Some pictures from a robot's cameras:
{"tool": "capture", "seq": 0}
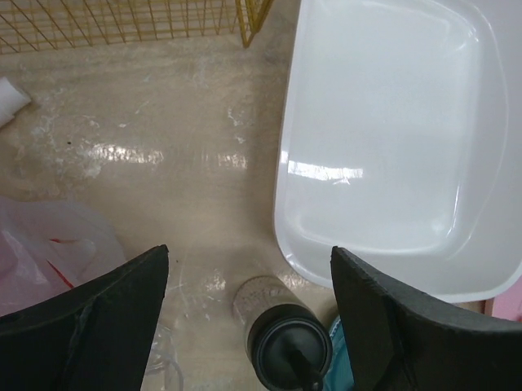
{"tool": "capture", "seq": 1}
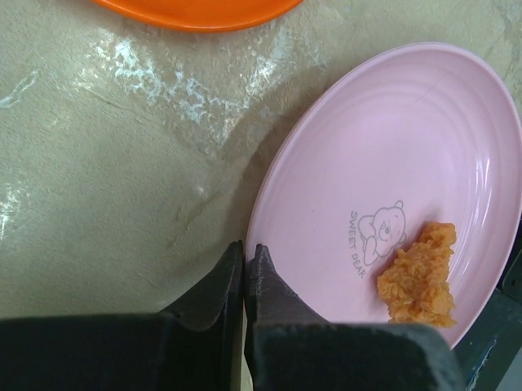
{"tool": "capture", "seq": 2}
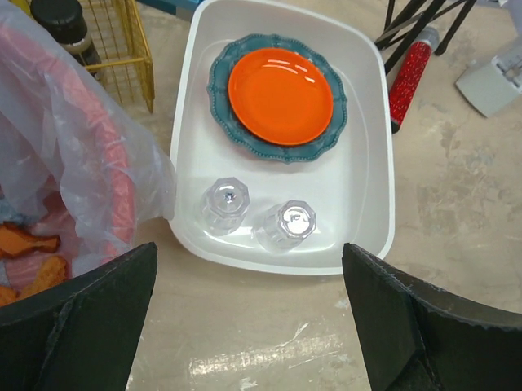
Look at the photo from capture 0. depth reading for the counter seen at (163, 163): 314 millimetres
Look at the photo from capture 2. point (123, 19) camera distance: 418 millimetres
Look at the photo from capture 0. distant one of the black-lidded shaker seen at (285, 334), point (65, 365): The black-lidded shaker seen at (285, 334)
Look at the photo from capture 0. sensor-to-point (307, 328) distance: 235 millimetres
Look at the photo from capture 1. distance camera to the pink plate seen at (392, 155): 179 millimetres
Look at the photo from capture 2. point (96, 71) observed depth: 334 millimetres
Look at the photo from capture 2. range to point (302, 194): 453 millimetres
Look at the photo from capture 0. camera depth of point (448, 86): 383 millimetres
